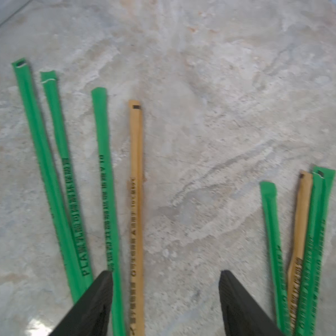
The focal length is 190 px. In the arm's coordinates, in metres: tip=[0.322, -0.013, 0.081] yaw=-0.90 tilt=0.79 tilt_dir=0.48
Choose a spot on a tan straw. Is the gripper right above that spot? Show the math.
Tan straw: at (137, 189)
Where the gripper would land: (153, 259)
Offset right in the image: about -0.016 m
Offset up in the image: about 0.054 m
Image right, in the arm's axes = (cos(yaw), sin(yaw)) = (cos(-0.90), sin(-0.90)) = (0.622, -0.783)
Image up, in the arm's axes = (-sin(yaw), cos(yaw)) = (0.783, 0.622)
Move = offset right * image right + offset up * image up = -0.016 * (0.622, -0.783) + 0.054 * (0.783, 0.622) = (0.032, 0.046) m
New position = tip + move = (0.322, -0.013) + (0.032, 0.046) = (0.354, 0.033) m
Distance to move = sqrt(0.032^2 + 0.046^2) = 0.056 m
Lined up (within 0.02 m)? 0.056 >= 0.02, so no
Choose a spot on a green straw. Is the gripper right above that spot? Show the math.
Green straw: at (103, 174)
Where the gripper would land: (153, 259)
Offset right in the image: about -0.045 m
Offset up in the image: about 0.065 m
Image right, in the arm's axes = (cos(yaw), sin(yaw)) = (cos(-0.90), sin(-0.90)) = (0.622, -0.783)
Image up, in the arm's axes = (-sin(yaw), cos(yaw)) = (0.783, 0.622)
Move = offset right * image right + offset up * image up = -0.045 * (0.622, -0.783) + 0.065 * (0.783, 0.622) = (0.023, 0.076) m
New position = tip + move = (0.322, -0.013) + (0.023, 0.076) = (0.345, 0.063) m
Distance to move = sqrt(0.023^2 + 0.076^2) = 0.079 m
Lined up (within 0.02 m)? 0.079 >= 0.02, so no
